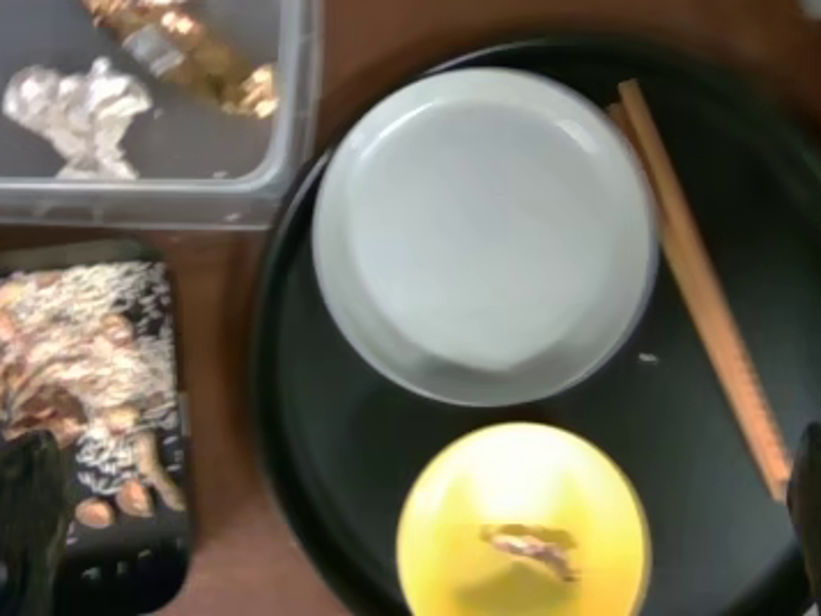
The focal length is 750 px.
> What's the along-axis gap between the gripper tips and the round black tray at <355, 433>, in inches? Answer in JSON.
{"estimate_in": 10}
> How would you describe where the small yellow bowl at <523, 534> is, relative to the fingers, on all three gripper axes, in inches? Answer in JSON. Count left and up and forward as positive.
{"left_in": -2, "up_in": -10, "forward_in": 8}
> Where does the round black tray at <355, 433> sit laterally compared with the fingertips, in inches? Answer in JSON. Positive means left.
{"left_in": 2}
